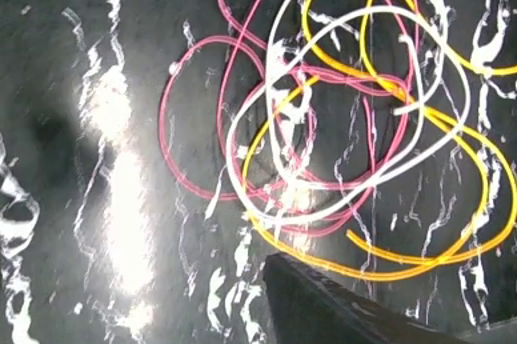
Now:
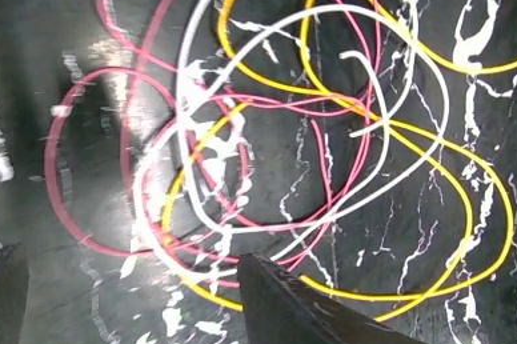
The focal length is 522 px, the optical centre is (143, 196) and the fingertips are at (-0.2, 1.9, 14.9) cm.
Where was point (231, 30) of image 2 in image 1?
[309, 19]
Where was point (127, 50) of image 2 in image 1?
[230, 27]
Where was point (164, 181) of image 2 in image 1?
[247, 137]
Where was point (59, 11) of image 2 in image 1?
out of view
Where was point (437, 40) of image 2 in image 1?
[460, 46]
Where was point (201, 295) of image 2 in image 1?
[266, 239]
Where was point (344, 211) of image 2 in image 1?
[384, 177]
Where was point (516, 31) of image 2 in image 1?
out of view
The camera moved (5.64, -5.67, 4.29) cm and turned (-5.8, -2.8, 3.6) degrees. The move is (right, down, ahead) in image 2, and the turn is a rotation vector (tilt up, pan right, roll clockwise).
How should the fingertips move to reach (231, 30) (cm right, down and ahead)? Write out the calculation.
Same point in image 1: (309, 19)
Lens distortion: small
Without the rotation = (309, 19) rotated by (5.8, 2.8, -3.6) degrees = (331, -58)
Parallax in x = 331 - 231 = 100 px
Pixels from centre = 331 - 143 = 188 px
Depth = (focal length * move right - pixels from centre * move ahead) / parallax = (522 * 5.64 - 188 * 4.29) / 100 = (2944.08 - 806.52) / 100 = 2137.56 / 100 = 21.4 cm
Right of the camera = (x - centre x) * depth / focal length = (231 - 143) * 21.4 / 522 = 3.6 cm
Down from the camera = (y - centre y) * depth / focal length = (30 - 196) * 21.4 / 522 = -6.8 cm
From the fingertips = (right, down, depth) - fingertips = (3.6, -6.8, 21.4) - (-0.2, 1.9, 14.9) = (3.8, -8.7, 6.5) cm
Between the fingers? no
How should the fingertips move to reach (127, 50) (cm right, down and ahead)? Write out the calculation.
Same point in image 1: (230, 27)
Lens distortion: small
Without the rotation = (230, 27) rotated by (5.8, 2.8, -3.6) degrees = (247, -42)
Parallax in x = 247 - 127 = 120 px
Pixels from centre = 247 - 143 = 104 px
Depth = (focal length * move right - pixels from centre * move ahead) / parallax = (522 * 5.64 - 104 * 4.29) / 120 = (2944.08 - 446.16) / 120 = 2497.92 / 120 = 20.8 cm
Right of the camera = (x - centre x) * depth / focal length = (127 - 143) * 20.8 / 522 = -0.6 cm
Down from the camera = (y - centre y) * depth / focal length = (50 - 196) * 20.8 / 522 = -5.8 cm
From the fingertips = (right, down, depth) - fingertips = (-0.6, -5.8, 20.8) - (-0.2, 1.9, 14.9) = (-0.4, -7.7, 5.9) cm
Between the fingers? no
